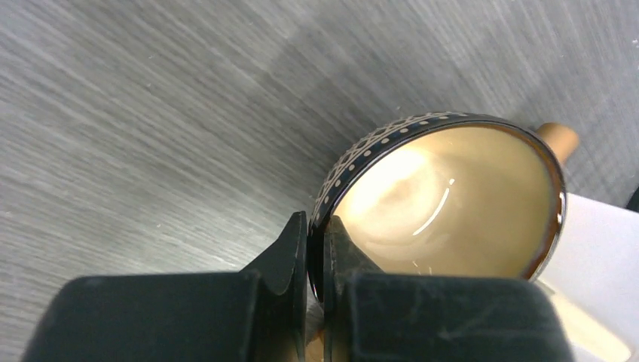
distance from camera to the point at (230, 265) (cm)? 16.9 cm.
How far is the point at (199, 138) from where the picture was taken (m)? 0.139 m.
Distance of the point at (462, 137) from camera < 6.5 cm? No.
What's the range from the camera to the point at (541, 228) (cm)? 14.7 cm.
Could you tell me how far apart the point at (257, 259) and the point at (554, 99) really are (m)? 0.228 m.
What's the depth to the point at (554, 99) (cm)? 21.6 cm.
